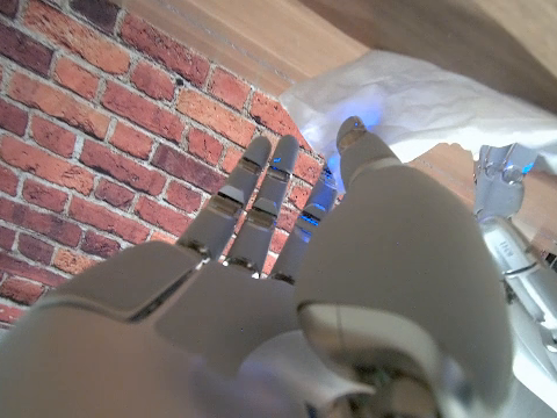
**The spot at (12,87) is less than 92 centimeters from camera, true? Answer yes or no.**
Yes.

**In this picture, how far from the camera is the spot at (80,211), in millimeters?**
Maybe 691 millimeters.

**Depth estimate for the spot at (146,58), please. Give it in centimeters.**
It's 60.5 centimeters away.

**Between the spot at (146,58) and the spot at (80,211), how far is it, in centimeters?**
Estimated: 37.9 centimeters.

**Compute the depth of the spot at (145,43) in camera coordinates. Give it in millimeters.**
I'd say 597 millimeters.

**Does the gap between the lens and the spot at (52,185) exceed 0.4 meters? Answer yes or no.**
Yes.

